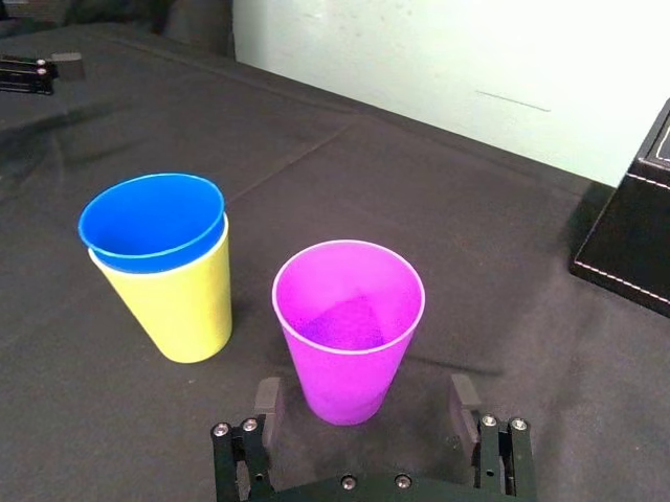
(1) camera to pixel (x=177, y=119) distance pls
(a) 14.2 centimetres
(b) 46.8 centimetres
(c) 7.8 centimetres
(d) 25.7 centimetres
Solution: (b) 46.8 centimetres
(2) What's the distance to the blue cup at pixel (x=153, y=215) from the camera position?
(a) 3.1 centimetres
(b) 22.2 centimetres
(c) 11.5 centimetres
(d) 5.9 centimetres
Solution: (b) 22.2 centimetres
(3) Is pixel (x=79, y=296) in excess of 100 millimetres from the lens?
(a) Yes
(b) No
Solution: (a) Yes
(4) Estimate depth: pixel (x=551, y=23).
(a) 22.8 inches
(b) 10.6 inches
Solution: (a) 22.8 inches
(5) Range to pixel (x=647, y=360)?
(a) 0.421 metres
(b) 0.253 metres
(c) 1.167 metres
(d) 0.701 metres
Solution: (b) 0.253 metres
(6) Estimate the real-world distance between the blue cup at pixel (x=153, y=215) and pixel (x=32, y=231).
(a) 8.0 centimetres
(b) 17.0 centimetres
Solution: (b) 17.0 centimetres
